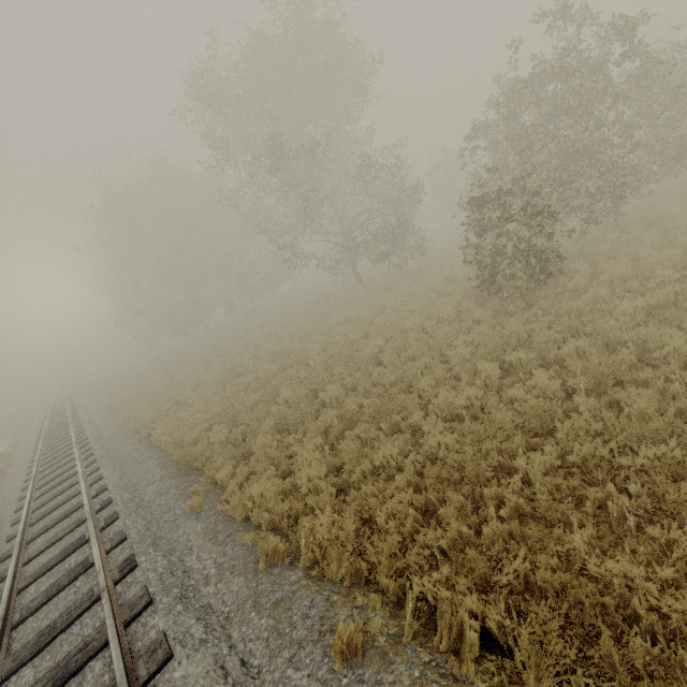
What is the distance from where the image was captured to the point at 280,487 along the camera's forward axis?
6.94 meters

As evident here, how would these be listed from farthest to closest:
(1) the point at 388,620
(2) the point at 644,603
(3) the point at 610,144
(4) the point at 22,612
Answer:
(3) the point at 610,144, (4) the point at 22,612, (1) the point at 388,620, (2) the point at 644,603

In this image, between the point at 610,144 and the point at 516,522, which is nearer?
the point at 516,522

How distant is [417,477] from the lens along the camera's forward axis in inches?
219

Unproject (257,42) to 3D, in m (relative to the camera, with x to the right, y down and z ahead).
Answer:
(-4.59, -16.01, 18.27)

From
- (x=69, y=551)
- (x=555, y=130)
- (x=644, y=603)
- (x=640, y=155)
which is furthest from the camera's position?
(x=640, y=155)

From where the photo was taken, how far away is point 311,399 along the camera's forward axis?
1071cm

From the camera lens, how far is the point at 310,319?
21000 millimetres

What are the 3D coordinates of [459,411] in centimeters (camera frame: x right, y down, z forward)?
(236, 138, 697)

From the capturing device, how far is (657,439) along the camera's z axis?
448cm

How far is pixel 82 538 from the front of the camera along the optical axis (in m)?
7.71

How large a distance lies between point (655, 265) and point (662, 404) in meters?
5.21

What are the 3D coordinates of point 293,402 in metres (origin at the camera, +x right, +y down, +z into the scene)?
(-1.48, 1.74, 10.21)

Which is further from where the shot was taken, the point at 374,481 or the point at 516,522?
the point at 374,481

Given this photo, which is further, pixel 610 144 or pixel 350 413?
pixel 610 144

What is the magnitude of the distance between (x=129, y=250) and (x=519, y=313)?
33.8 meters

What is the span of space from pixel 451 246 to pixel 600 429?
19.5 meters

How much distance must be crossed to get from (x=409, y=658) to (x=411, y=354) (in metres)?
7.50

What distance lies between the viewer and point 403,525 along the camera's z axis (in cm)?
518

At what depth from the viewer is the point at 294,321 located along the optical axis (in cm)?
2348

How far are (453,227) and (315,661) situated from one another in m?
34.1

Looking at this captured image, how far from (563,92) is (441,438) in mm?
12144
